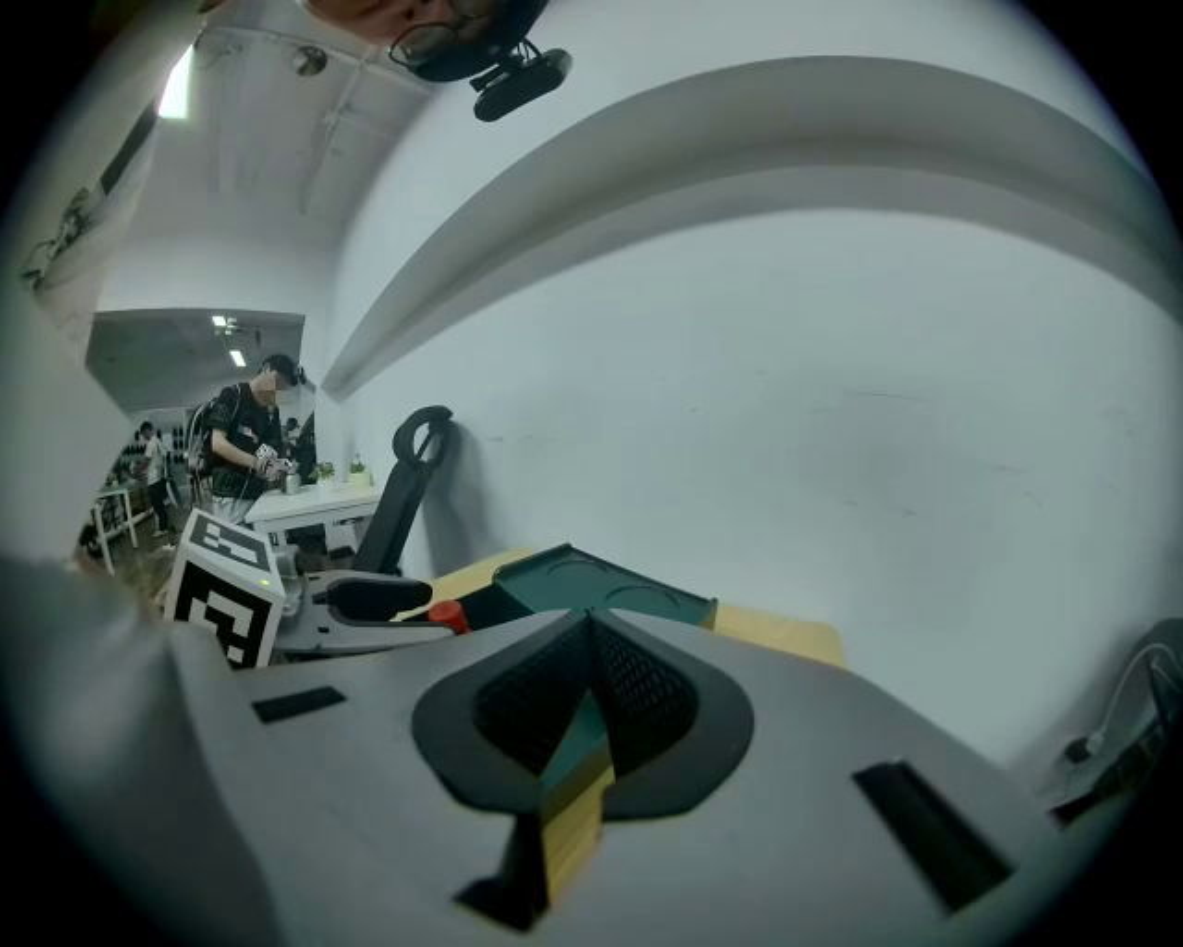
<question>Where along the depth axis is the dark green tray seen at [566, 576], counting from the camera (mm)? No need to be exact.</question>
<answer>360 mm</answer>
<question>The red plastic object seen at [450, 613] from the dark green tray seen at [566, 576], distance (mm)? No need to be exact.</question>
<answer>179 mm</answer>
